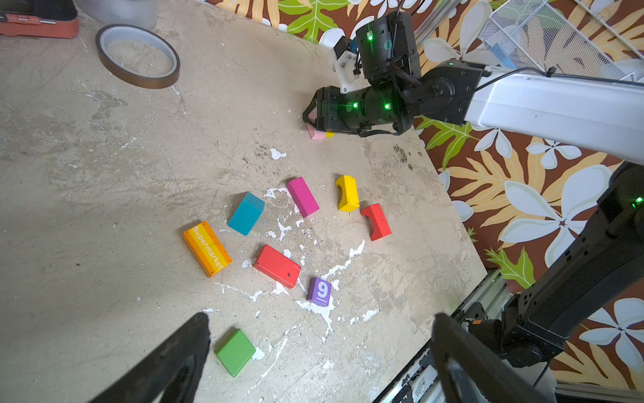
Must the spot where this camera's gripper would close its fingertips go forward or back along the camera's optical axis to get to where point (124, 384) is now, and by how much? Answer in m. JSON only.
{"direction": "back", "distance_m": 0.034}

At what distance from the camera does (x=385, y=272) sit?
1.391 ft

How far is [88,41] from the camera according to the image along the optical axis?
29.6 centimetres

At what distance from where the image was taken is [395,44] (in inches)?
11.12

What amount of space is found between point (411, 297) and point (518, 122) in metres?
0.32

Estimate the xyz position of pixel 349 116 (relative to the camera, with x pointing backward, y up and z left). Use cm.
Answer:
(-37.3, 12.7, -4.7)

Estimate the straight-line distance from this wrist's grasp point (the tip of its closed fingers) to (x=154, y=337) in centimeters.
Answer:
22.1

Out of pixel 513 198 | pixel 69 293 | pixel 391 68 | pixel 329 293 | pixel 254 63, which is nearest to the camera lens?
pixel 69 293

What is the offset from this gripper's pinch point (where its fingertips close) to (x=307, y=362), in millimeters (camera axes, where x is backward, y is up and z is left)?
(-195, -144, 16)

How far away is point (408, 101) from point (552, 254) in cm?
61.6

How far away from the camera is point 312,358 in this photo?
0.964 feet

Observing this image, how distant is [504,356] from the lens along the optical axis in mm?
380

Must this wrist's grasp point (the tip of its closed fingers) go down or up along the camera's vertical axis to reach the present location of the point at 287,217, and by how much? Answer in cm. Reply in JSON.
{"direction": "up", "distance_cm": 2.4}

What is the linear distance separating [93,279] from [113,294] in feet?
0.07

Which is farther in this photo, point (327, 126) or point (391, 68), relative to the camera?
point (327, 126)

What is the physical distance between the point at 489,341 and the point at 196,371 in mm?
514

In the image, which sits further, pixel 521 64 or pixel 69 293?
pixel 521 64

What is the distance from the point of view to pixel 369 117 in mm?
346

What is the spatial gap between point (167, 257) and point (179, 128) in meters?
0.17

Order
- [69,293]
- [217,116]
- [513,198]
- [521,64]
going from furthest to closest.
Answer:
1. [513,198]
2. [521,64]
3. [217,116]
4. [69,293]

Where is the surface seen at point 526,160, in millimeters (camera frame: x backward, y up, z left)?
(-601, 97, -548)

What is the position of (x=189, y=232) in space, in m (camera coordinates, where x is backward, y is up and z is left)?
(-0.260, -0.036, 0.152)

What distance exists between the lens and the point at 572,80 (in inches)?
8.80

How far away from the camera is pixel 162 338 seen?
225 mm

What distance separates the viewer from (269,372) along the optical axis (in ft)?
0.86

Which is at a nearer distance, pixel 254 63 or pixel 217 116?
pixel 217 116

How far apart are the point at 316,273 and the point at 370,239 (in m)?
0.14
